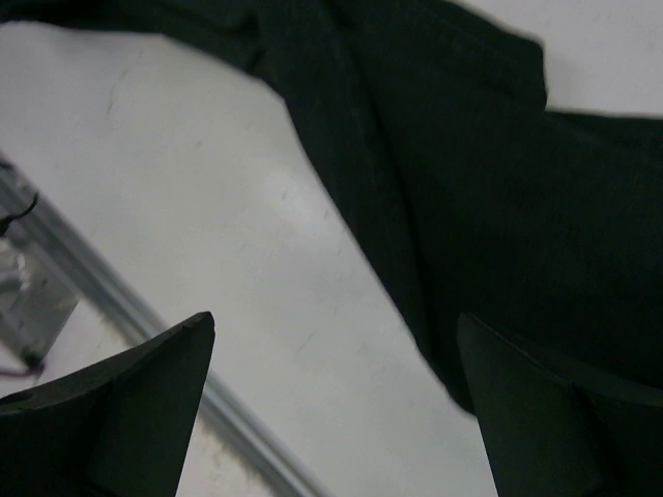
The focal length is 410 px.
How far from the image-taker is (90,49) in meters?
0.356

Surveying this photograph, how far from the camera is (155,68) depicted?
33.7cm

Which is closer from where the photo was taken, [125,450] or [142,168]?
[125,450]

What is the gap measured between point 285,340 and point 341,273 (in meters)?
0.074

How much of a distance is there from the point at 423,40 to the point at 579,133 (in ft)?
0.370

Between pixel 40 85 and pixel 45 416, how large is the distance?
0.433 meters

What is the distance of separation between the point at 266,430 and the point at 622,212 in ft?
1.006

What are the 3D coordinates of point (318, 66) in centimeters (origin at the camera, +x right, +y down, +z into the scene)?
(-1.2, -12.4, 27.4)

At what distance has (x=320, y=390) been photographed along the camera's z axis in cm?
32.5

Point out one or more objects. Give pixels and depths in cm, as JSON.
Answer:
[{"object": "trousers", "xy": [466, 155], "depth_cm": 25.6}]

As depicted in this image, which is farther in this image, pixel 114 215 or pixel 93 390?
pixel 114 215

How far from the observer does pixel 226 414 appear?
355 millimetres

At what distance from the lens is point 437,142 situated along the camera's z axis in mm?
261

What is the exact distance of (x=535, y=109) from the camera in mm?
248

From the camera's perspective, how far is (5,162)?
1.326 ft

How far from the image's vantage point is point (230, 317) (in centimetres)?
34.3

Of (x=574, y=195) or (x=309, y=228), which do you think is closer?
(x=574, y=195)

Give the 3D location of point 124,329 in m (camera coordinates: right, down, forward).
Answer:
(-0.198, 0.074, 0.379)
